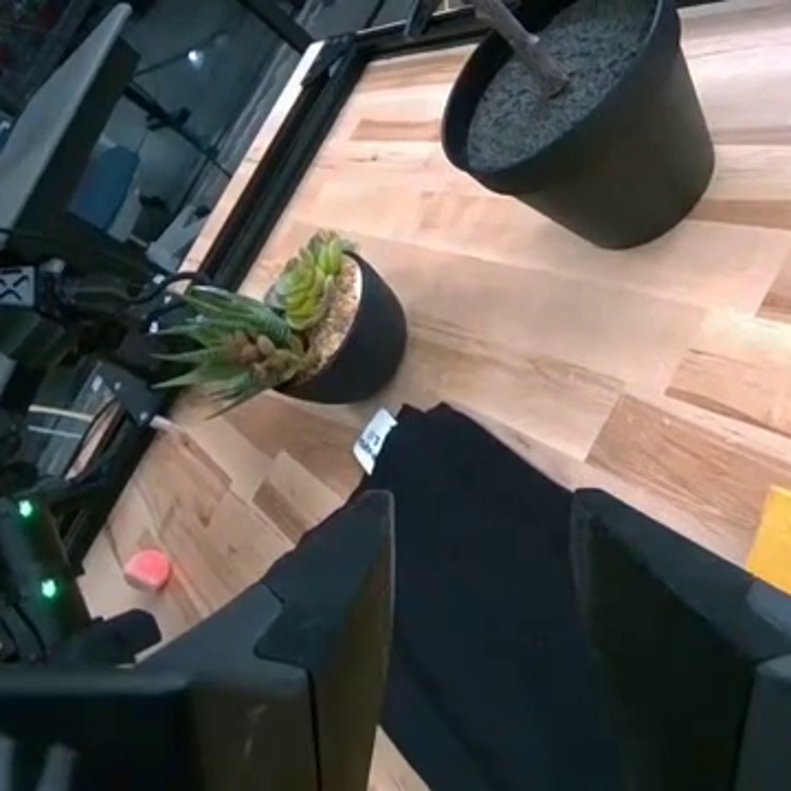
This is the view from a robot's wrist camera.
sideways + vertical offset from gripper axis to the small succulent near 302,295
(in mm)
Left: 88 millimetres, down: 42 millimetres
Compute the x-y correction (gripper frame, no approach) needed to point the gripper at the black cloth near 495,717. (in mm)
Right: 20 millimetres, down: 181 millimetres
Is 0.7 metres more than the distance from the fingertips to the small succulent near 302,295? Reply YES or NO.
YES
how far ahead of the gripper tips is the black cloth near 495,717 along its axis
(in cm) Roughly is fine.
14 centimetres
